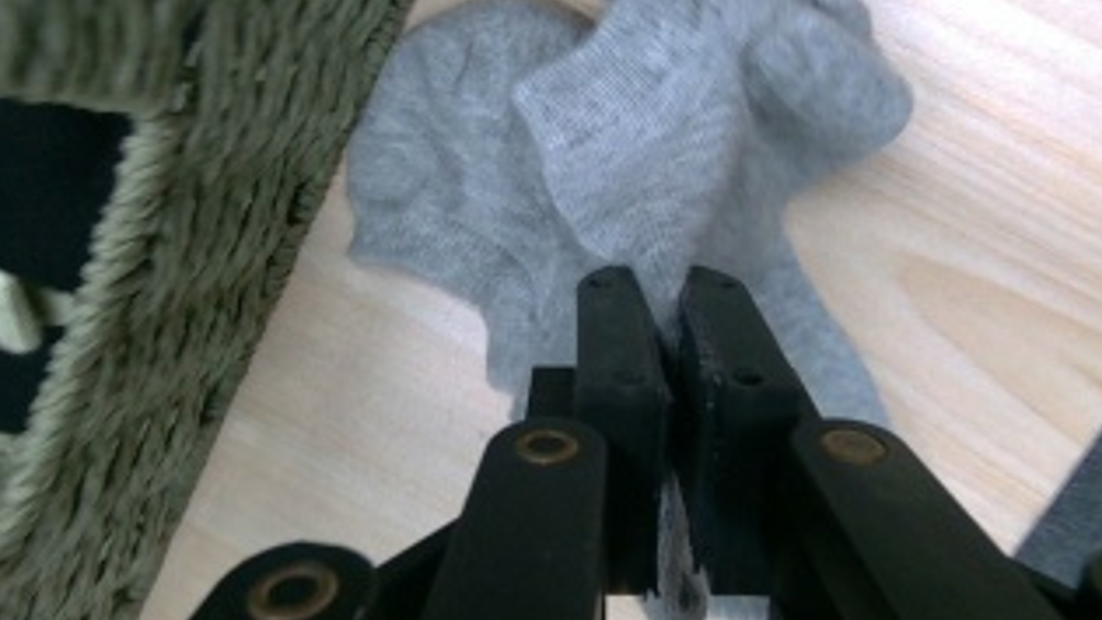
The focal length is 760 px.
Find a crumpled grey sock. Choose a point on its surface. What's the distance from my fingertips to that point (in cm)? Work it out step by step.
Where the fingertips would meet: at (645, 338), depth ≈ 11.2 cm
Crumpled grey sock: at (634, 155), depth ≈ 12.2 cm
Ahead = object depth - fingertip depth = 12.2 - 11.2 = 1.0 cm
Right of the fingertips ≈ -0.1 cm
Down from the fingertips ≈ -2.8 cm
Distance = √(ahead² + right² + down²) = √(1.0² + (-0.1)² + (-2.8)²) = 3.0 cm
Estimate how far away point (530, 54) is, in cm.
16.1
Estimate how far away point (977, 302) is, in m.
0.17
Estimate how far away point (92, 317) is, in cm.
11.5
